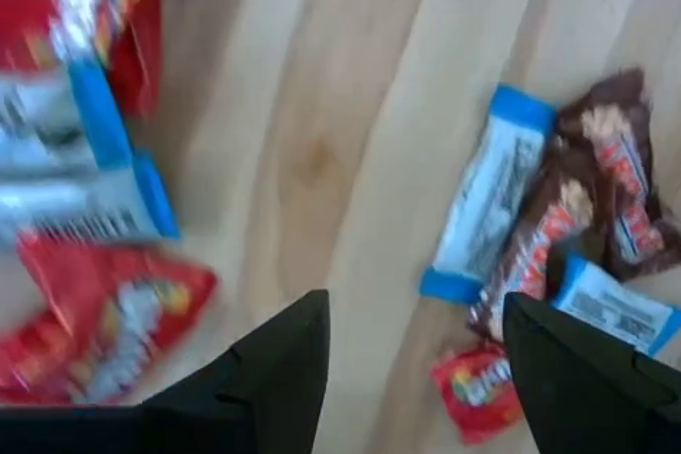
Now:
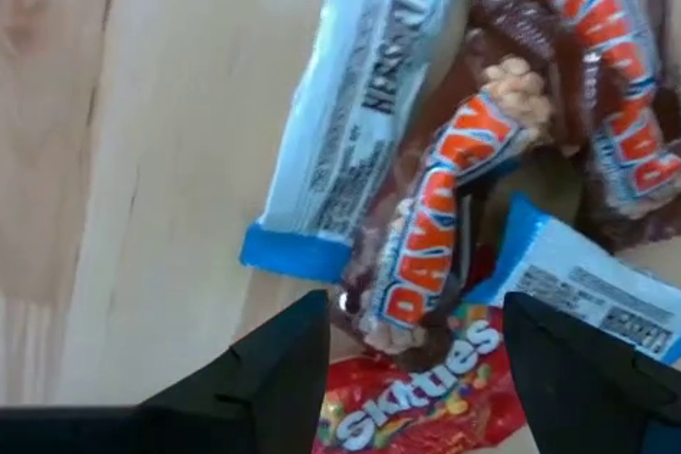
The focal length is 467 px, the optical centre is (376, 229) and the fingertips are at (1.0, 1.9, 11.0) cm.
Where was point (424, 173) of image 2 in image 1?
[531, 242]
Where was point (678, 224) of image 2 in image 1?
[658, 267]
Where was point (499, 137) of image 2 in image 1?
[569, 223]
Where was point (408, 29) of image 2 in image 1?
[521, 166]
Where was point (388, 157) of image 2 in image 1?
[507, 233]
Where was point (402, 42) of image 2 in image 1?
[518, 173]
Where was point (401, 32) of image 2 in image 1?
[517, 168]
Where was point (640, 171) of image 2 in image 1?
[639, 239]
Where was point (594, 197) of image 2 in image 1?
[615, 254]
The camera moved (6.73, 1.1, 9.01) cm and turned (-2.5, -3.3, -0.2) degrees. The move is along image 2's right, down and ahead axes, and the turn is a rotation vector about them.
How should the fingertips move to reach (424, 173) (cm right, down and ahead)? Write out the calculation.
In image 1: (531, 242)
Lens distortion: small
With the camera's turn undone = (531, 242) rotated by (2.5, 3.3, 0.2) degrees = (561, 222)
Disparity in x = 561 - 424 = 137 px
Pixels from centre = 561 - 376 = 185 px
Depth = (focal length * move right - pixels from centre * move ahead) / disparity = (467 * 6.73 - 185 * 9.01) / 137 = (3142.91 - 1666.85) / 137 = 1476.06 / 137 = 10.8 cm
Right of the camera = (x - centre x) * depth / focal length = (424 - 376) * 10.8 / 467 = 1.1 cm
Down from the camera = (y - centre y) * depth / focal length = (173 - 229) * 10.8 / 467 = -1.3 cm
From the fingertips = (right, down, depth) - fingertips = (1.1, -1.3, 10.8) - (1.0, 1.9, 11.0) = (0.1, -3.2, -0.2) cm
If I closed now, would that point be between the fingertips? no
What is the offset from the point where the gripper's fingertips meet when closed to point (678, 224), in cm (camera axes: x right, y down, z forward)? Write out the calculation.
In image 1: (658, 267)
Lens distortion: small
With the camera's turn undone = (658, 267) rotated by (2.5, 3.3, 0.2) degrees = (695, 249)
Disparity in y = 249 - 224 = 25 px
Pixels from centre = 249 - 229 = 20 px
Depth = (focal length * move down - pixels from centre * move ahead) / disparity = (467 * 1.1 - 20 * 9.01) / 25 = (513.7 - 180.2) / 25 = 333.5 / 25 = 13.3 cm
Right of the camera = (x - centre x) * depth / focal length = (678 - 376) * 13.3 / 467 = 8.6 cm
Down from the camera = (y - centre y) * depth / focal length = (224 - 229) * 13.3 / 467 = -0.1 cm
From the fingertips = (right, down, depth) - fingertips = (8.6, -0.1, 13.3) - (1.0, 1.9, 11.0) = (7.6, -2.0, 2.3) cm
If I closed now, would that point be between the fingertips? no
